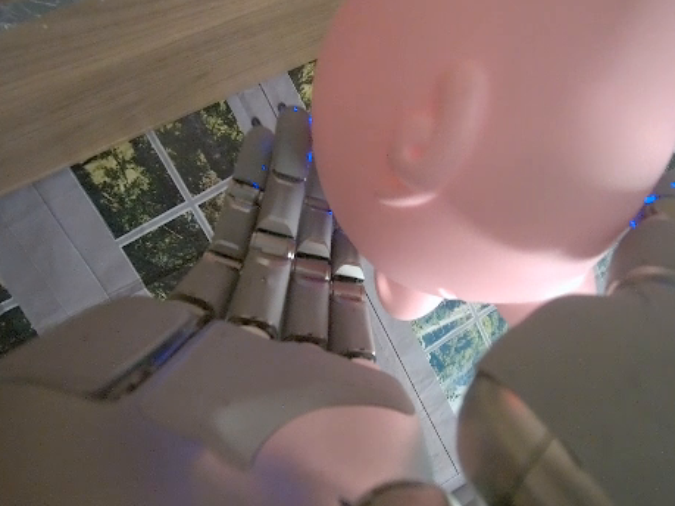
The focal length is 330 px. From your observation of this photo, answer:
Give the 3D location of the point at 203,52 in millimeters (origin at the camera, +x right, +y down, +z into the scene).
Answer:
(-143, -200, 376)

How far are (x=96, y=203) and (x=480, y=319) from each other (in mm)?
639

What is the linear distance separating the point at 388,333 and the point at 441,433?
212mm

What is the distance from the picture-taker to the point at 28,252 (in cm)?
49.4

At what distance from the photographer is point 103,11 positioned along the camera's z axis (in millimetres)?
270

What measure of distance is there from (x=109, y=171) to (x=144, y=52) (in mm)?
227

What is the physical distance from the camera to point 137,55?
33.3 cm

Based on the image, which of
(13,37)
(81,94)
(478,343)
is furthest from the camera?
(478,343)

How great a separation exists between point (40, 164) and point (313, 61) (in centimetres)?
38.3

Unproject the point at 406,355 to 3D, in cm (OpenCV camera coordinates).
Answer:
(12.6, 17.0, 57.7)

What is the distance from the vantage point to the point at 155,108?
0.44m

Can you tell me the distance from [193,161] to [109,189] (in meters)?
0.12

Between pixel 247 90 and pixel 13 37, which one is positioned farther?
pixel 247 90

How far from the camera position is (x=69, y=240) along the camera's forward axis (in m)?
0.50

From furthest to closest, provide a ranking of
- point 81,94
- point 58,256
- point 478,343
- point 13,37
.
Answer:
point 478,343
point 58,256
point 81,94
point 13,37

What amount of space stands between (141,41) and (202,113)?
0.624ft

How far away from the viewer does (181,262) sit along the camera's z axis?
1.702 ft

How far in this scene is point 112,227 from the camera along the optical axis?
0.51m

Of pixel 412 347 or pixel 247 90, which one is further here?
pixel 412 347

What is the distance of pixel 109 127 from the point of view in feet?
1.42

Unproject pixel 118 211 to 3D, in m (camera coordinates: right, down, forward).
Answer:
(-0.314, -0.055, 0.504)

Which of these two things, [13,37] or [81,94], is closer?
[13,37]

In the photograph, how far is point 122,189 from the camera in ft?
1.65
